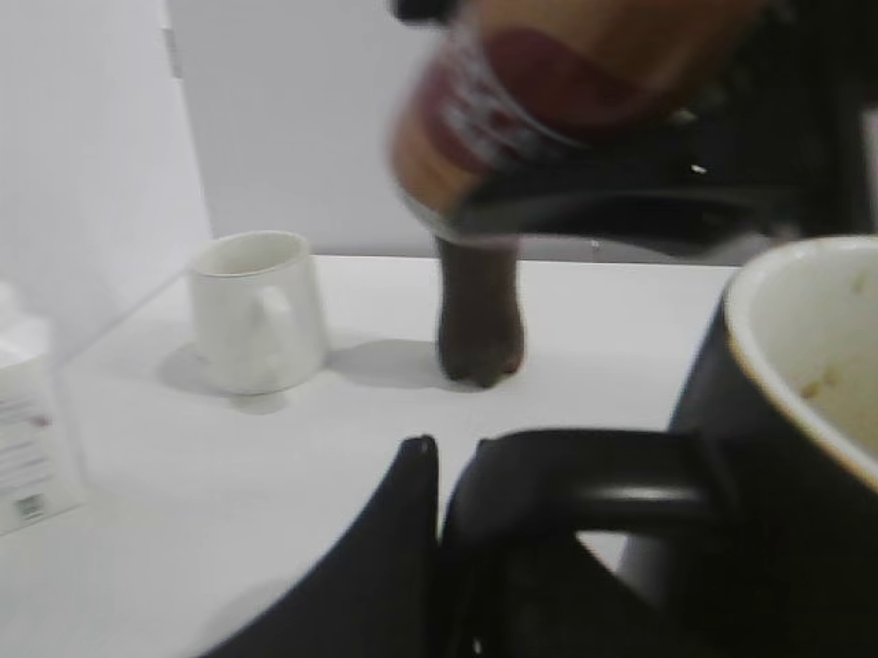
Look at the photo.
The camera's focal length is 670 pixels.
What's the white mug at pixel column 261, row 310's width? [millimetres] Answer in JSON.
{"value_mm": 85}

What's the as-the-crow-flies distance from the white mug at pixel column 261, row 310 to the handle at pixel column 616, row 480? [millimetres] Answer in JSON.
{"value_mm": 377}

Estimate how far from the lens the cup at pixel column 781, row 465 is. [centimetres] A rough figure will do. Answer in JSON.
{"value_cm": 7}

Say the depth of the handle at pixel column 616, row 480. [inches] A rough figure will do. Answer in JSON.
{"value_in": 3}

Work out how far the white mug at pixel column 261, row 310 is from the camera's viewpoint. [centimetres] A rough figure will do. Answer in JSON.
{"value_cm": 43}

